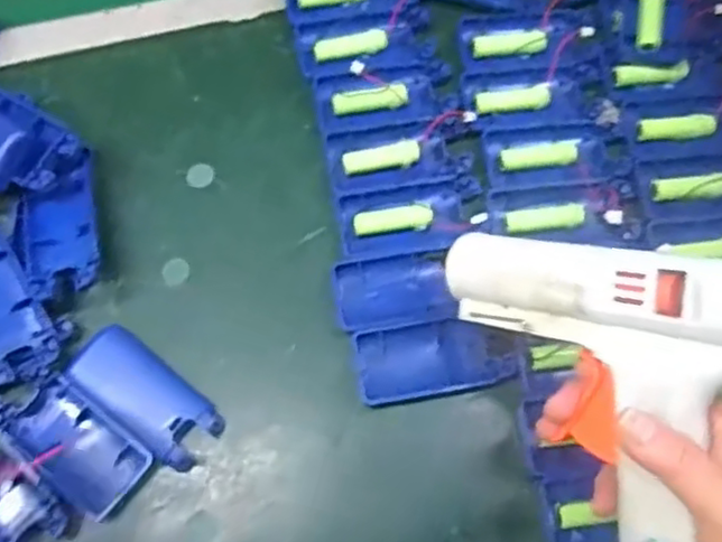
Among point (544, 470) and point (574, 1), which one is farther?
point (574, 1)

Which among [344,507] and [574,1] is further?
[574,1]

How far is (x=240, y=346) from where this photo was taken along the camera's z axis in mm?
461

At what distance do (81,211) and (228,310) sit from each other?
0.113 m

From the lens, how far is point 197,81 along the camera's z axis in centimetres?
52.0

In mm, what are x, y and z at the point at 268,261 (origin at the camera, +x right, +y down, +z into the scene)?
(-60, -6, 481)

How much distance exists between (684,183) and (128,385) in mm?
370

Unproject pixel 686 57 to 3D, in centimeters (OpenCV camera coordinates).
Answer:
(22.8, -15.0, 52.0)

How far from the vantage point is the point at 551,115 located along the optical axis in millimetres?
512

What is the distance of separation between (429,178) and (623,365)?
0.193 metres

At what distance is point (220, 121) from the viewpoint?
51.2 centimetres

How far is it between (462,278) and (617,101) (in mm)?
205

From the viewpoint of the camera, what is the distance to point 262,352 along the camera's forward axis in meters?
0.460

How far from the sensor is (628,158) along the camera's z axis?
495 millimetres

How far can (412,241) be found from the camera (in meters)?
0.475

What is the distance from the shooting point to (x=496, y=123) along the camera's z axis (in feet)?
1.650

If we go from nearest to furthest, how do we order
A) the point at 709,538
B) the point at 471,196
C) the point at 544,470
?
the point at 709,538, the point at 544,470, the point at 471,196

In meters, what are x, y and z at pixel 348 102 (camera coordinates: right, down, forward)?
(-0.009, -0.115, 0.505)

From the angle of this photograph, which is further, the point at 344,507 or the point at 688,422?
the point at 344,507

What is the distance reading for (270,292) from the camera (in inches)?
18.61

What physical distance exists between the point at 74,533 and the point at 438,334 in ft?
0.786

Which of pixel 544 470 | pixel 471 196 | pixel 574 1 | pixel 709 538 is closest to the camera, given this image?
pixel 709 538

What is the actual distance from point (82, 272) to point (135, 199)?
74mm
